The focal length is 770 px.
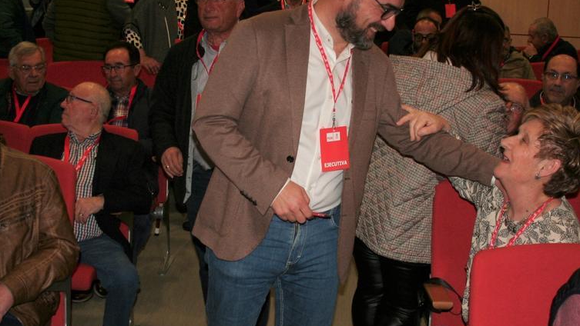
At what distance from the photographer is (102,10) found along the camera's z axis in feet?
18.8

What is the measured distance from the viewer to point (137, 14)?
17.6 ft

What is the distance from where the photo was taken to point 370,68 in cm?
230

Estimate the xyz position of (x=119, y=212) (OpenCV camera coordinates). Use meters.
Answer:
(-0.78, 0.23, 3.52)

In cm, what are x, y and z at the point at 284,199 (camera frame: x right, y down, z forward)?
(-1, 9, 194)

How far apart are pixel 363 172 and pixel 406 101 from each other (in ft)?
1.76

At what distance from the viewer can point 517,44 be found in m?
9.57

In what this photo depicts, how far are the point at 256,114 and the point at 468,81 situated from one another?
930 millimetres

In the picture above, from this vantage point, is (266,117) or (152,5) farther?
(152,5)

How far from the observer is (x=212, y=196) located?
2236 mm

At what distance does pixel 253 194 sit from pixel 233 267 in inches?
12.5

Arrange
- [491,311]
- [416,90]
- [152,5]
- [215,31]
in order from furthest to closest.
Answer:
[152,5] → [215,31] → [416,90] → [491,311]

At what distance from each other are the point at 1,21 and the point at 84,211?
325 centimetres

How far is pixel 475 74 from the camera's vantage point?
8.90 feet

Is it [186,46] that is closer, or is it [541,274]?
[541,274]

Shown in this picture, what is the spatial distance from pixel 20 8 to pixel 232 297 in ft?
15.4

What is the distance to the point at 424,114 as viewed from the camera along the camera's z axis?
7.75 ft

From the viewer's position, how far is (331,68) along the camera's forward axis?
2181mm

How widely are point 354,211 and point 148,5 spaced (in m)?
3.52

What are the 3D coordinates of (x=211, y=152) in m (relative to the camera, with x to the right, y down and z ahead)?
(-0.21, -0.03, 2.04)

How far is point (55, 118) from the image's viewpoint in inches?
174

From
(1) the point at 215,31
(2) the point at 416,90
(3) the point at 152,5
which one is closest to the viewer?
(2) the point at 416,90

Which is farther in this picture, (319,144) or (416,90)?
(416,90)
